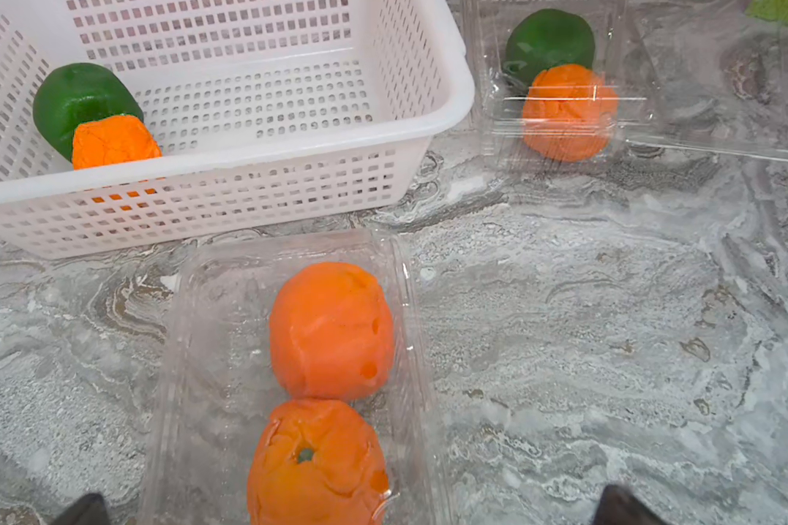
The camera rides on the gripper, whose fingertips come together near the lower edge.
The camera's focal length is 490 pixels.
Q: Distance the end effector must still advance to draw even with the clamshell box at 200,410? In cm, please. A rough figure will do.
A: 16cm
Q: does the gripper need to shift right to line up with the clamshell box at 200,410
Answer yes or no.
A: No
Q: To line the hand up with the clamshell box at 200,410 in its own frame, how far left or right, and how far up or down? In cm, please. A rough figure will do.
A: 9cm to the left, 14cm down
